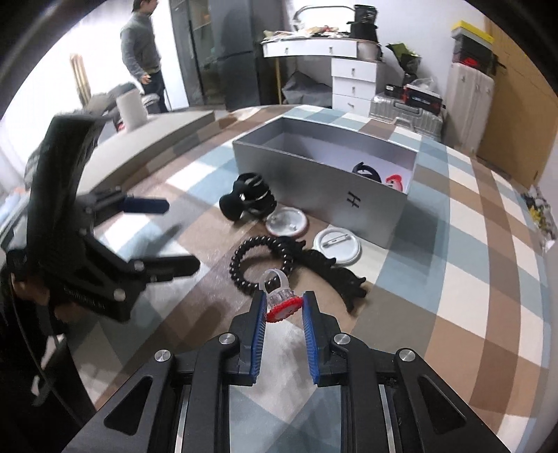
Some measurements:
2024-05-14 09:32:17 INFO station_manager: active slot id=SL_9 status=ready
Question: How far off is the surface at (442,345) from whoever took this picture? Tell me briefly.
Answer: 122 mm.

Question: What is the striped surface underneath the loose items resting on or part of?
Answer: The loose items lie on a striped surface that looks like a tabletop, with the floor and furniture of a room beyond it.

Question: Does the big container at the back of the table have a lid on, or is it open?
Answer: It is open at the top, with no lid on.

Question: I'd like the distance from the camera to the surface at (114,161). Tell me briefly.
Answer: About 289 mm.

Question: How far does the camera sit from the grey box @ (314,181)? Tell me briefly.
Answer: About 186 mm.

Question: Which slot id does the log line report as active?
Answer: The active slot id is SL_9.

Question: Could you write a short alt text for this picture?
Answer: A robot gripper reaches over a striped tabletop scattered with small black and clear items in front of a grey box.

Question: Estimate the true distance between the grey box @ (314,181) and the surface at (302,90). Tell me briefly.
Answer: Looks like 1881 mm.

